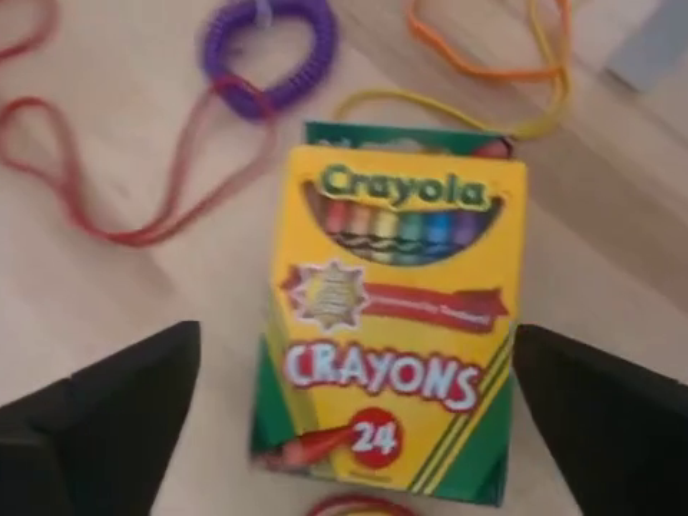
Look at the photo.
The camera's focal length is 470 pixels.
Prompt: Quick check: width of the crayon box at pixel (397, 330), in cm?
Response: 7.0 centimetres

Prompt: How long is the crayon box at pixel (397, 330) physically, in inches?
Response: 4.3 inches

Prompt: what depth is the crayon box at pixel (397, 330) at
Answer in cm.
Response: 13.1 centimetres

